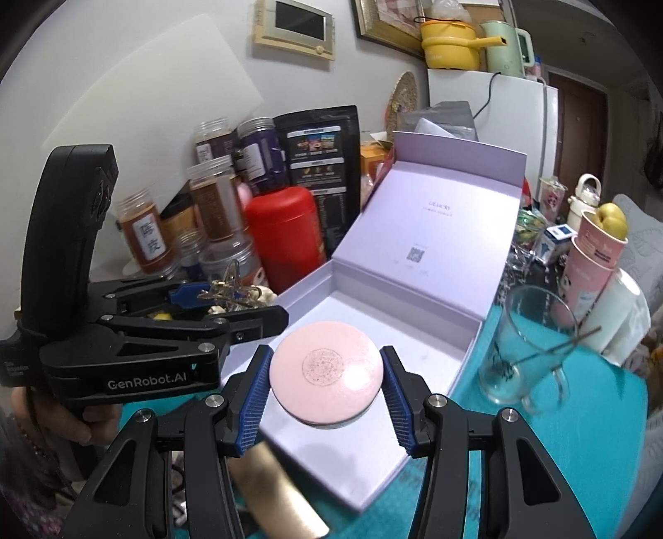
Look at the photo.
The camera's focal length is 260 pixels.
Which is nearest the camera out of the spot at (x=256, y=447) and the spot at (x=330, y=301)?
The spot at (x=256, y=447)
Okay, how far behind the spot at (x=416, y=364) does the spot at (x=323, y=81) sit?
23.1 cm
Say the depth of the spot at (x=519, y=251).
41.1 cm
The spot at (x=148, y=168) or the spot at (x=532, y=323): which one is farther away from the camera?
The spot at (x=148, y=168)
